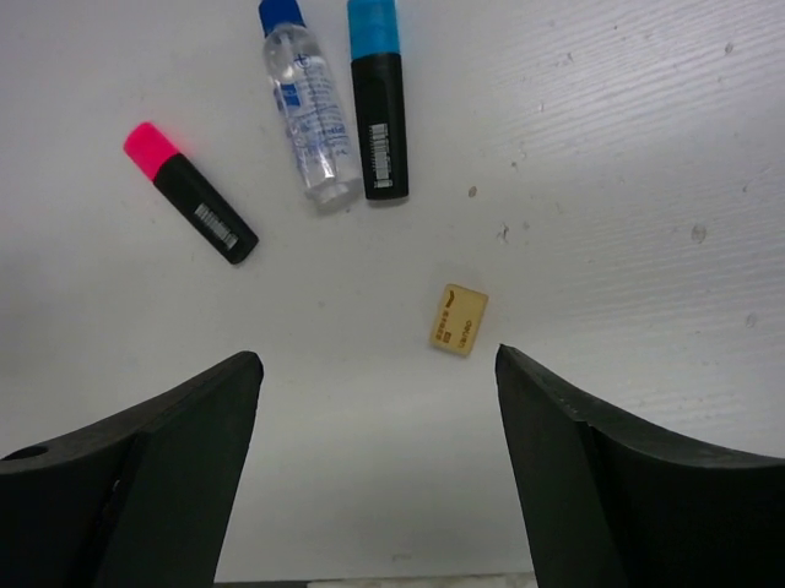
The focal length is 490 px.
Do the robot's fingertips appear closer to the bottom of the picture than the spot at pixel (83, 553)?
No.
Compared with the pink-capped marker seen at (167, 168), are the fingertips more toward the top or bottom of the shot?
Bottom.
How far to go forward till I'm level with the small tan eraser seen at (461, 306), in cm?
Around 7.5 cm.
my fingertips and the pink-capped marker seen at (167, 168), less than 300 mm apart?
Yes.
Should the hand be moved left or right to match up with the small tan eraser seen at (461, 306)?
Right.
